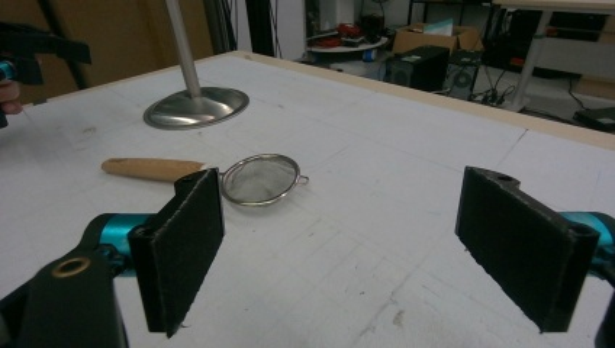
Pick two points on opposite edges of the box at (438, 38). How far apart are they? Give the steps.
True size ≈ 66.8 cm
Edges: (395, 38), (479, 38)
Size in pixels = 479 - 395 = 84 px
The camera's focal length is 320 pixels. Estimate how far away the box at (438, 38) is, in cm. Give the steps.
Depth = focal length × true size / size in pixels = 320 × 66.8 / 84 = 254.5 cm
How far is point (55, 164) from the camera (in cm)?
34.4
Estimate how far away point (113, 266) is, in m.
0.07
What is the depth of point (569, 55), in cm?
177.9
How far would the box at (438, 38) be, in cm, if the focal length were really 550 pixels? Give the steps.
Depth = focal length × true size / size in pixels = 550 × 66.8 / 84 = 437.4 cm
